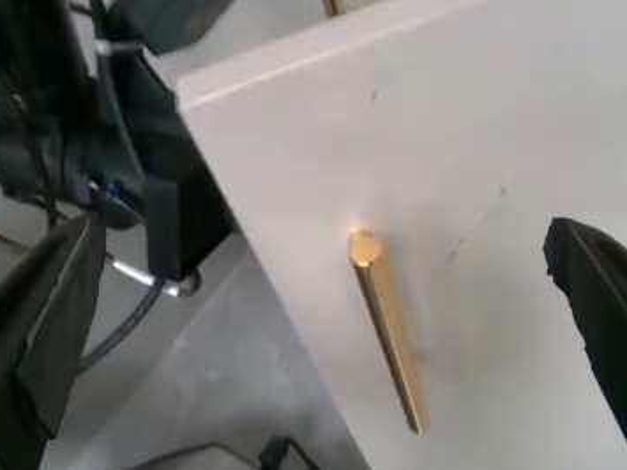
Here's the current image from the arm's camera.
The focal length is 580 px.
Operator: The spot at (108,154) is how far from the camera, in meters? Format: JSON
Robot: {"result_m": 0.264}
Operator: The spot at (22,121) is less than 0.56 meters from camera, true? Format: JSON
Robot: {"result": true}
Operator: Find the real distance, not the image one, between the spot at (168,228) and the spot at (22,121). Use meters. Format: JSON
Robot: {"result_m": 0.090}
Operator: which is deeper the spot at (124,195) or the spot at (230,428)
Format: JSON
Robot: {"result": "spot at (230,428)"}
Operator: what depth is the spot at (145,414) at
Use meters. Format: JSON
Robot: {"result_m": 0.995}
